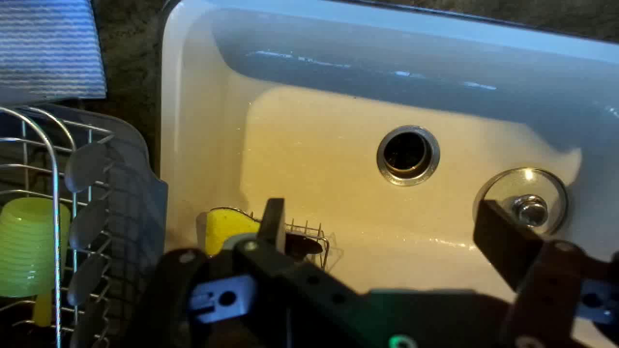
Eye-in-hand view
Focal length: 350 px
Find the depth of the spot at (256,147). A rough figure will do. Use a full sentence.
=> Relative to the camera, the spot at (256,147) sits at a depth of 25 inches.
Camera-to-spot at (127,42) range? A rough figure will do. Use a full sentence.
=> The depth of the spot at (127,42) is 16 inches.
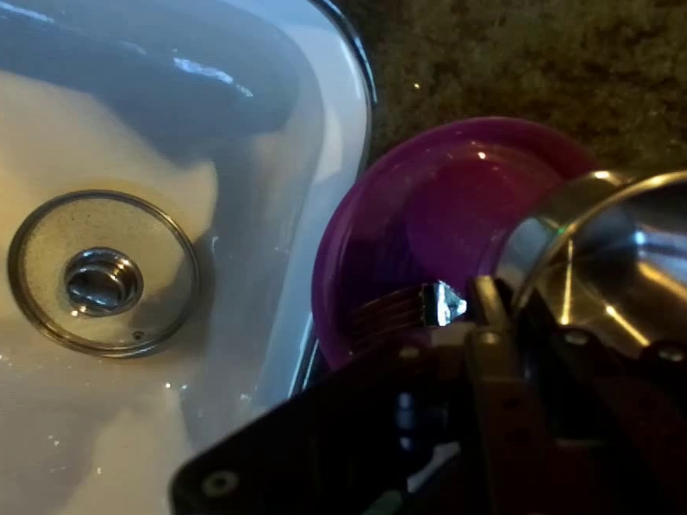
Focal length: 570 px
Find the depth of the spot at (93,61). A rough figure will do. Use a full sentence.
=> Relative to the camera, the spot at (93,61) sits at a depth of 18 inches.
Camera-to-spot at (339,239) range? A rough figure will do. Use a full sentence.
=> The depth of the spot at (339,239) is 12 inches.
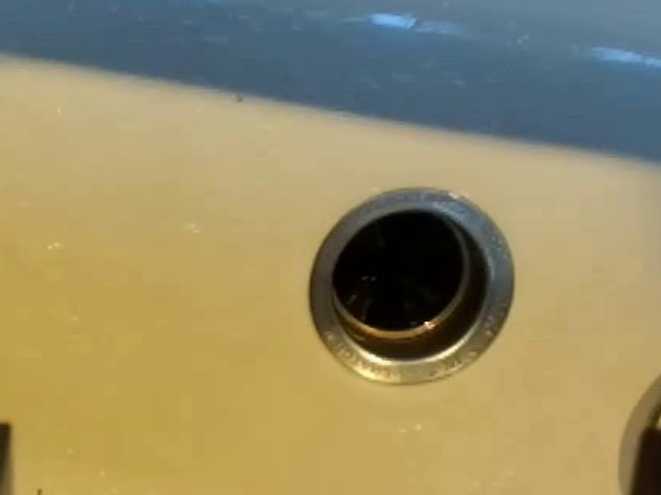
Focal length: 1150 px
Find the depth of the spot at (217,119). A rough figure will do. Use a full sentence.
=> Relative to the camera, the spot at (217,119) sits at a depth of 25 inches.
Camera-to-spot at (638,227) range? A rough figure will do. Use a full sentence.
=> The depth of the spot at (638,227) is 27 inches.
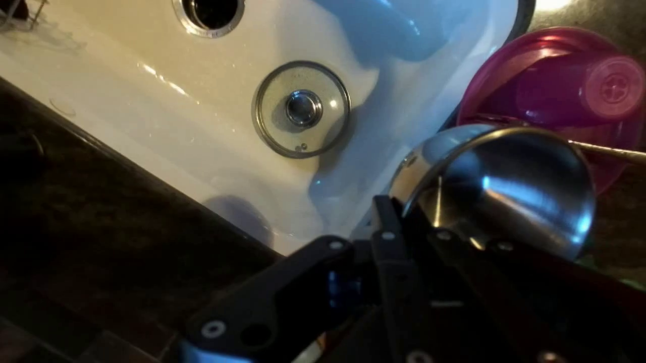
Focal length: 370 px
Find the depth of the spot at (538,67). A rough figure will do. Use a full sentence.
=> Relative to the camera, the spot at (538,67) sits at a depth of 15 inches.
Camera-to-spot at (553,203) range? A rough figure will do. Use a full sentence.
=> The depth of the spot at (553,203) is 7 inches.
